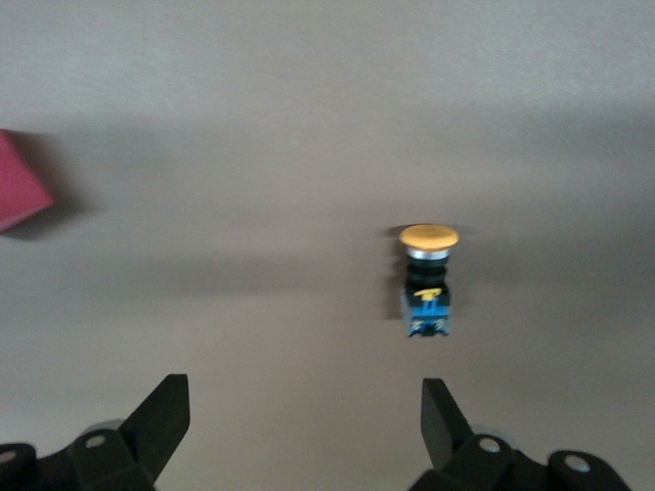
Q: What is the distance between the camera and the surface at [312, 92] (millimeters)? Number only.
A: 263
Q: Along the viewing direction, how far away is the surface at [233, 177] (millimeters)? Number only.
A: 284
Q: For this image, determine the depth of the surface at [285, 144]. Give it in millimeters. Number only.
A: 275
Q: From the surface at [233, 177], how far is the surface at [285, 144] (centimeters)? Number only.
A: 4.4
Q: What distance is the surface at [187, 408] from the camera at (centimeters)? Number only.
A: 15.0
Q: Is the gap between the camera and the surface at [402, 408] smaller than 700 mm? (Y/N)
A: Y
